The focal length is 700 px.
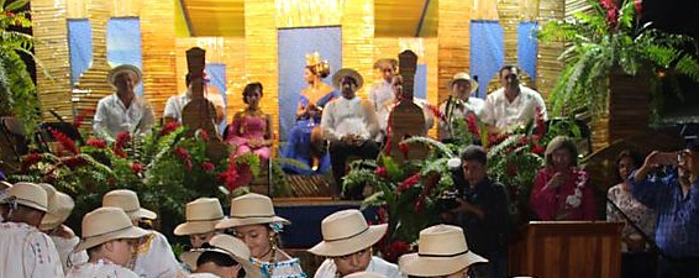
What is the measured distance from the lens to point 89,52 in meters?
11.7

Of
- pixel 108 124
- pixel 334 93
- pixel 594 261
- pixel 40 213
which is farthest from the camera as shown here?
pixel 334 93

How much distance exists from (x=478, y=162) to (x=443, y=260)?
223 centimetres

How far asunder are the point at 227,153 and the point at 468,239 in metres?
3.08

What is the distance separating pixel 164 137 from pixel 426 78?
288 inches

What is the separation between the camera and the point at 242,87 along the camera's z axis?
43.6 ft

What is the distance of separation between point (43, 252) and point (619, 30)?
20.3 feet

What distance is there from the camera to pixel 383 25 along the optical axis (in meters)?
15.6

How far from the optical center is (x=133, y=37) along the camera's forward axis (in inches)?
469

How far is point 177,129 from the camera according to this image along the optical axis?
7.44m

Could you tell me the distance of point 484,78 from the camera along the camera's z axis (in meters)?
11.8

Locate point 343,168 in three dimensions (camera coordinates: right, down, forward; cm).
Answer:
(-7, 39, 922)

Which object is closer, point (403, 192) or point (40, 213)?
point (40, 213)

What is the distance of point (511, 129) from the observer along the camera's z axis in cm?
753

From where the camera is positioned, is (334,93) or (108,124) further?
(334,93)

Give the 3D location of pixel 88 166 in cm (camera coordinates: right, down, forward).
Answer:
(-259, 27, 702)

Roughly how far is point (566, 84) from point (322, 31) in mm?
5525

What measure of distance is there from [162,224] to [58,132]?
150cm

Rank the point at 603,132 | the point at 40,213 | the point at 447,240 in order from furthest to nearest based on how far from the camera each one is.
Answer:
the point at 603,132, the point at 40,213, the point at 447,240

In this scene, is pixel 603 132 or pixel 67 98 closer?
pixel 603 132

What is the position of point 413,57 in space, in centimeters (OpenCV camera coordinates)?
(68, -87, 744)

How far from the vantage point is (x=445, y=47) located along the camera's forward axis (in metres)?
11.6

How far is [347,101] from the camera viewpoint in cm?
1027
